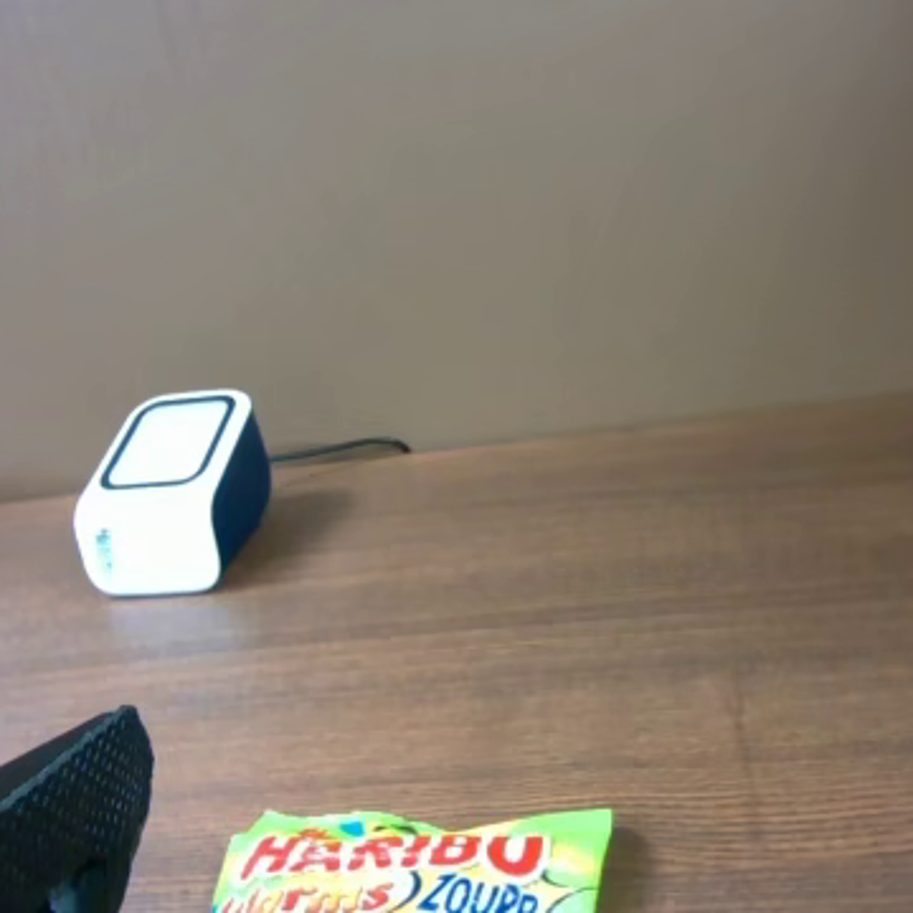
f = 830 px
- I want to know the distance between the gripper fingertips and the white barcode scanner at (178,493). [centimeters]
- 44.3 cm
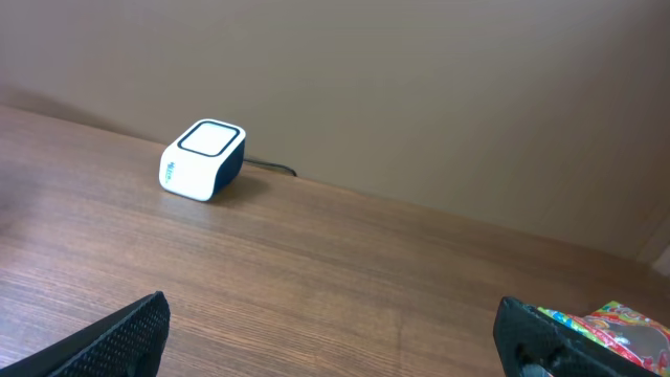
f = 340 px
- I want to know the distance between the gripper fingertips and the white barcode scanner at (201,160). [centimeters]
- 43.4 cm
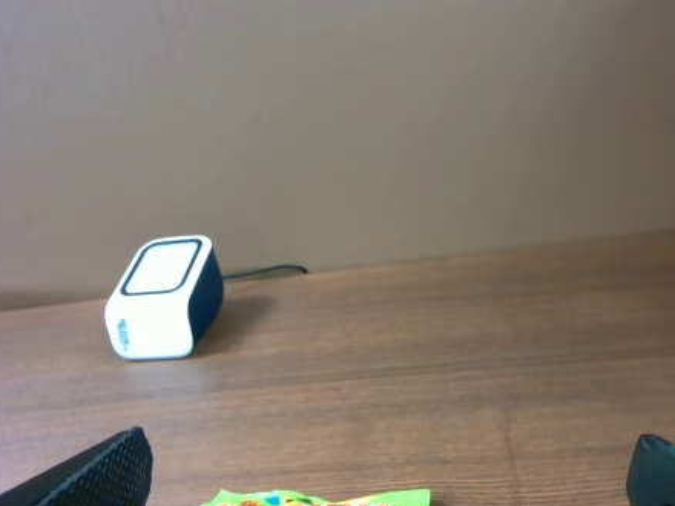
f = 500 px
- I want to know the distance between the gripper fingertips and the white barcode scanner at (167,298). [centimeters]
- 44.3 cm
